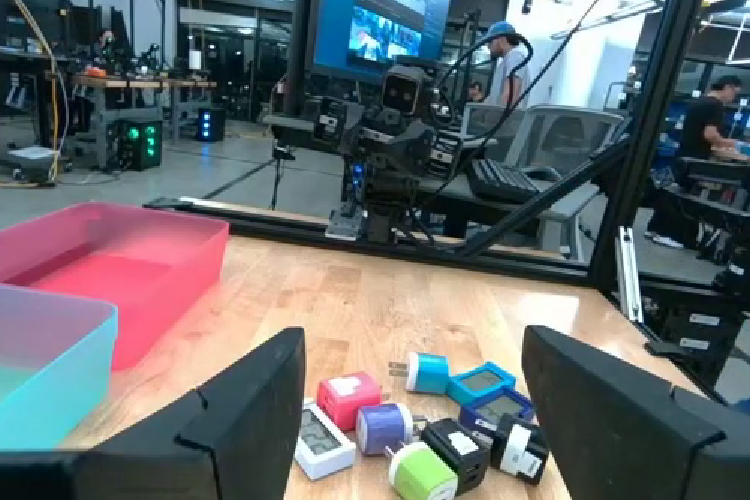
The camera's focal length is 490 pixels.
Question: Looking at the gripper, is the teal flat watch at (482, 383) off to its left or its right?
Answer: Right.

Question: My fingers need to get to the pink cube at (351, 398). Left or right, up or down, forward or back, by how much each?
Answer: Left: 2.3 cm, then down: 16.7 cm, then forward: 20.8 cm.

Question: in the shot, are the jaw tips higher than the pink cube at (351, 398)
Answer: Yes.

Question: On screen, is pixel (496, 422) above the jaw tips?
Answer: No.

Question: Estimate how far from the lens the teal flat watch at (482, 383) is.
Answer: Approximately 42.8 cm.

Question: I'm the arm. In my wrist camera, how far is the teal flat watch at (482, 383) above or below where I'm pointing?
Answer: Down: 19.5 cm.

